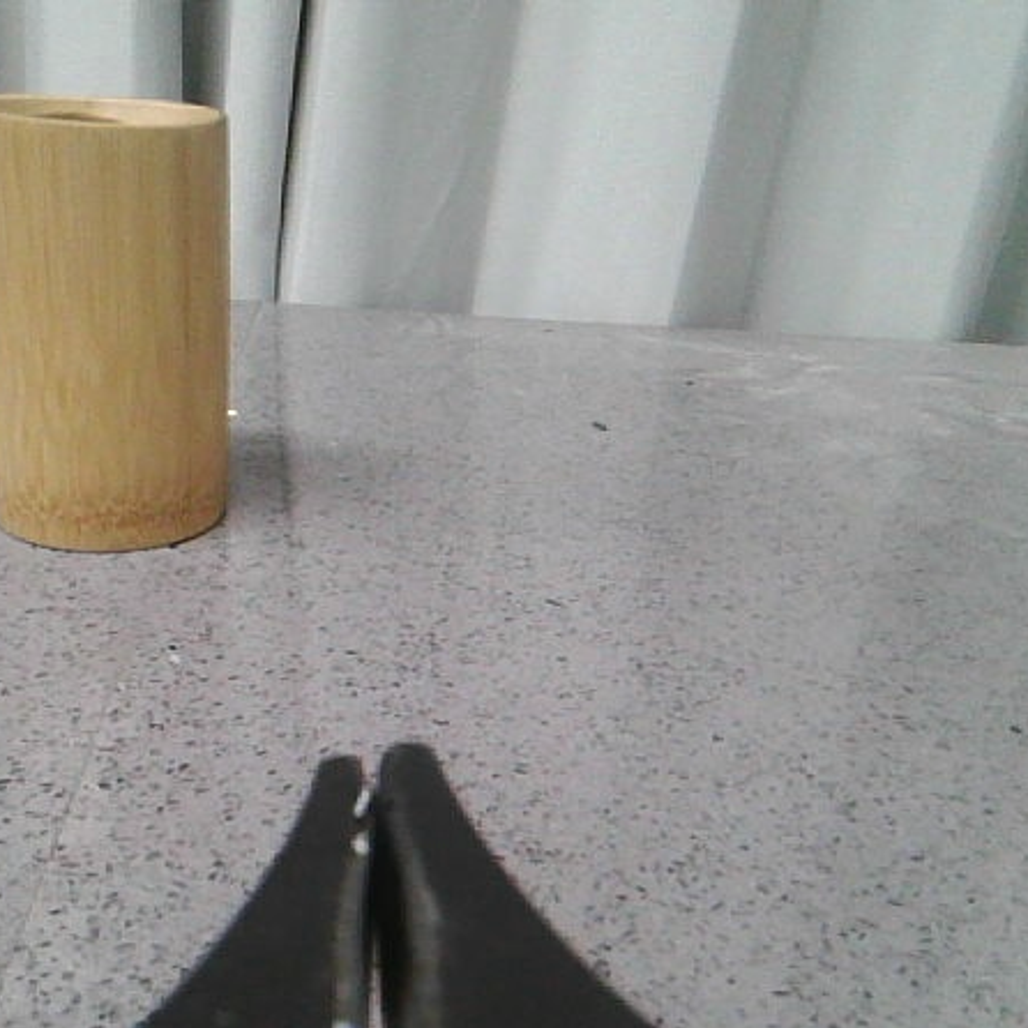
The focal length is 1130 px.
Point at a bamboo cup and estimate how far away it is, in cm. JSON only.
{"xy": [91, 197], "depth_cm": 30.7}
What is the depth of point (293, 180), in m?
0.645
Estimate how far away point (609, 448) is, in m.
0.474
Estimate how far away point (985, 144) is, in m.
0.636
